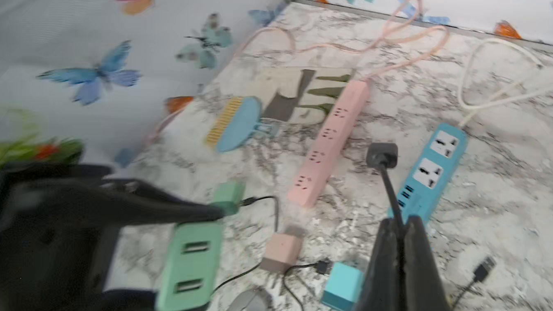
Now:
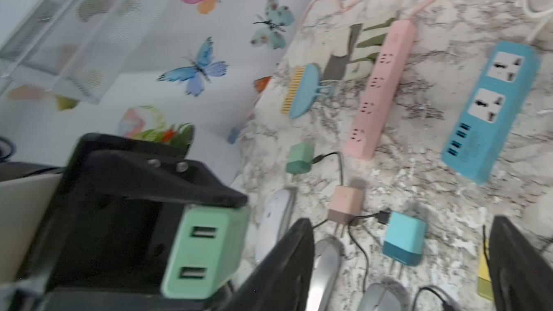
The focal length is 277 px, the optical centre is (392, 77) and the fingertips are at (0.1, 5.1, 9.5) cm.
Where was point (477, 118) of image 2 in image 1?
[419, 183]
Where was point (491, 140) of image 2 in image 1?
[429, 203]
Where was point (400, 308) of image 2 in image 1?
out of view
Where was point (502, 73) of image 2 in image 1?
[442, 149]
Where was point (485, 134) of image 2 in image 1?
[425, 198]
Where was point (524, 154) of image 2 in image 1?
[451, 216]
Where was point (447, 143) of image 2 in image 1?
[392, 202]
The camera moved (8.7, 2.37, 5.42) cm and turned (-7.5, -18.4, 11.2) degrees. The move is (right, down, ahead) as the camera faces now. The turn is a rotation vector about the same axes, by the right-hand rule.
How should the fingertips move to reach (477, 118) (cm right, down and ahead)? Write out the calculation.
In image 1: (419, 183)
Lens distortion: small
Corrected for the turn = (419, 183) rotated by (7.5, 18.4, -11.2) degrees = (530, 135)
Parallax in x = 530 - 477 = 53 px
Pixels from centre = 530 - 392 = 138 px
Depth = (focal length · move right - pixels from centre · move ahead) / parallax = (277 · 8.7 - 138 · 5.42) / 53 = (2409.9 - 747.96) / 53 = 1661.94 / 53 = 31.4 cm
Right of the camera ≈ 9.5 cm
Down from the camera ≈ 4.4 cm
From the fingertips = (right, down, depth) - fingertips = (9.5, 4.4, 31.4) - (0.1, 5.1, 9.5) = (9.4, -0.7, 21.9) cm
Would the fingertips close on that exact spot? no
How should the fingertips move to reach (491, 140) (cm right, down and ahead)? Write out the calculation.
In image 1: (429, 203)
Lens distortion: small
Corrected for the turn = (429, 203) rotated by (7.5, 18.4, -11.2) degrees = (545, 154)
Parallax in x = 545 - 491 = 54 px
Pixels from centre = 545 - 392 = 153 px
Depth = (focal length · move right - pixels from centre · move ahead) / parallax = (277 · 8.7 - 153 · 5.42) / 54 = (2409.9 - 829.26) / 54 = 1580.64 / 54 = 29.3 cm
Right of the camera ≈ 10.4 cm
Down from the camera ≈ 6.2 cm
From the fingertips = (right, down, depth) - fingertips = (10.4, 6.2, 29.3) - (0.1, 5.1, 9.5) = (10.3, 1.1, 19.8) cm
Would the fingertips close on that exact spot? no
